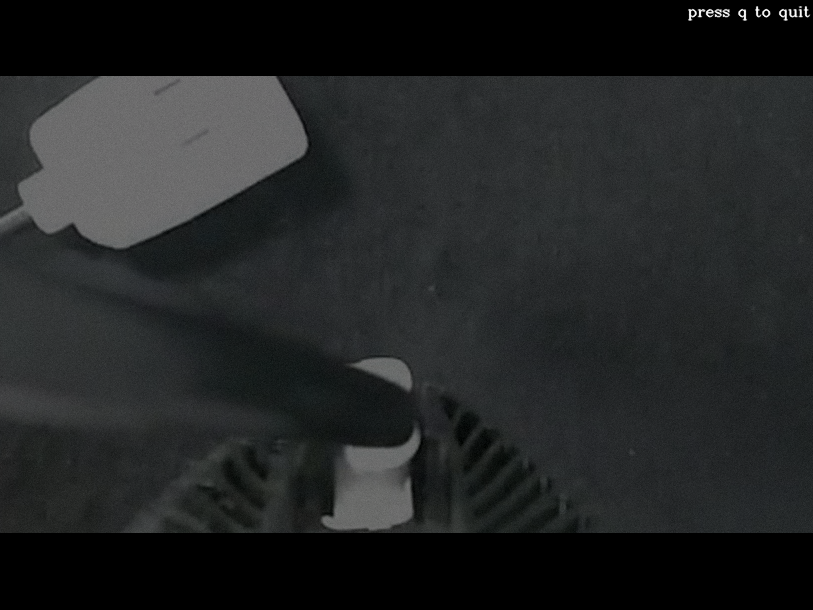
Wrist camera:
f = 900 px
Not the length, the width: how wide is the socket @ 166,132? 3.3 cm
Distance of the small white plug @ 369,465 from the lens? 12.1 cm
